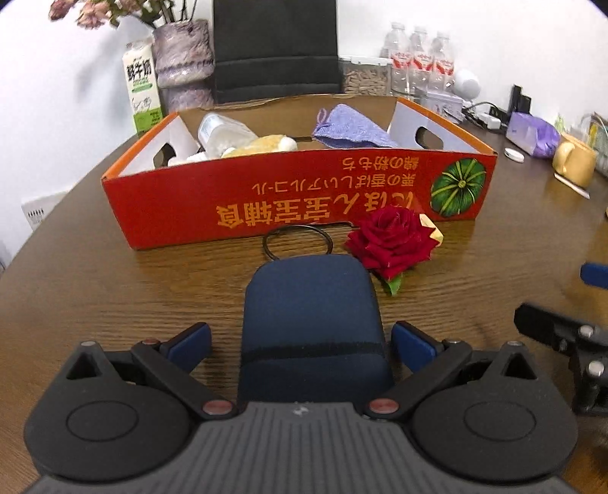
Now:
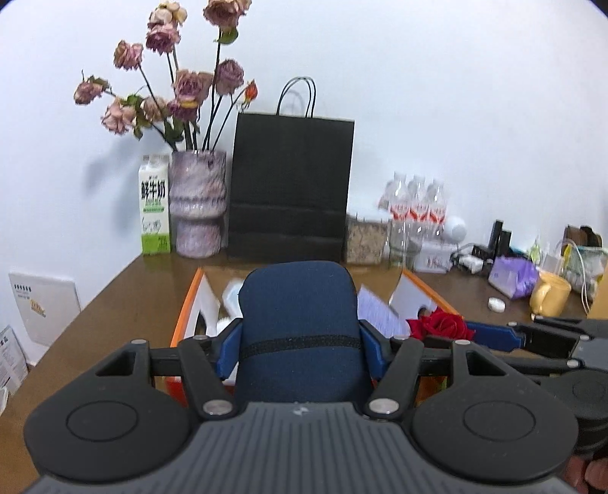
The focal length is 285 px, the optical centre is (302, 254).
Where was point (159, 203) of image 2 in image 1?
[147, 80]
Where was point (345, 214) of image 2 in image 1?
[338, 58]
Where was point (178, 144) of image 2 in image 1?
[156, 22]
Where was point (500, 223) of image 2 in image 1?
[518, 88]
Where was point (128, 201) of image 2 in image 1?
[120, 93]
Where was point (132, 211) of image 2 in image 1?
[125, 102]
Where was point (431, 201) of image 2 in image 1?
[436, 53]
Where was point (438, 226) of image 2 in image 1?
[447, 78]
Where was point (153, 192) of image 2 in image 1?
[139, 72]
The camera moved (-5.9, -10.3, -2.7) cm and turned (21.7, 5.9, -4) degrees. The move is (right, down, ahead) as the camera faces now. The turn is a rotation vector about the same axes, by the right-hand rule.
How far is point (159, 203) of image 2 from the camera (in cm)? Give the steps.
Same point in image 1: (147, 80)
Lens distortion: too large to triangulate
Estimated depth ≈ 60.6 cm
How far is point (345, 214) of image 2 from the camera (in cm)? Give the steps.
Same point in image 1: (338, 58)
Lens distortion: too large to triangulate
Estimated depth ≈ 63.6 cm
